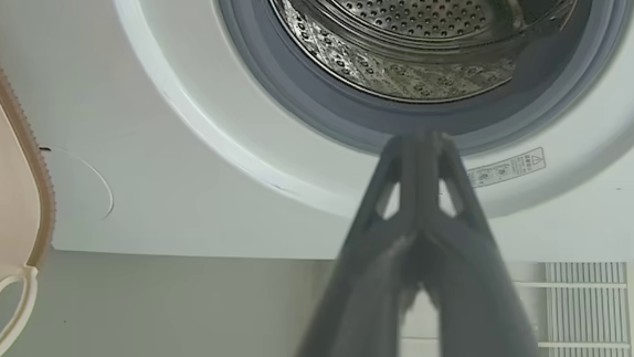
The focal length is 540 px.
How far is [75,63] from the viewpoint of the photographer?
531 mm

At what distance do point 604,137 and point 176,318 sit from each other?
2.739 feet

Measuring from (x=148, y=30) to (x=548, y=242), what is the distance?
1.453ft

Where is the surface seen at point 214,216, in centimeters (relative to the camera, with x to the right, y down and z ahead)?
(-10.8, 3.9, 62.8)

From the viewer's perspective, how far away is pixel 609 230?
0.53 m

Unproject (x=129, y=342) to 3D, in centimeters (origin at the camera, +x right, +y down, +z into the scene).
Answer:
(-28.2, 24.9, 93.7)

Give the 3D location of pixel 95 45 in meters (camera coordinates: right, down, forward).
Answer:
(-0.193, -0.118, 0.514)

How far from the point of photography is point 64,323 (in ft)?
2.62

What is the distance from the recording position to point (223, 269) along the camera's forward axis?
1.23m

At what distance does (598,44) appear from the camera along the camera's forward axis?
1.374ft

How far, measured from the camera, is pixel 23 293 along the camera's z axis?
1.670 ft

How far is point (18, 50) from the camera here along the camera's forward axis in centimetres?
53.5

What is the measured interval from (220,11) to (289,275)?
121.9cm

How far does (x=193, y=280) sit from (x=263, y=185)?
59.9 cm

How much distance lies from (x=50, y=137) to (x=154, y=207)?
0.12m

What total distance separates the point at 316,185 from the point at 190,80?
163mm

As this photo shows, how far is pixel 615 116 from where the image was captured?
0.46 metres

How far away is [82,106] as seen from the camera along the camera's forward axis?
564mm
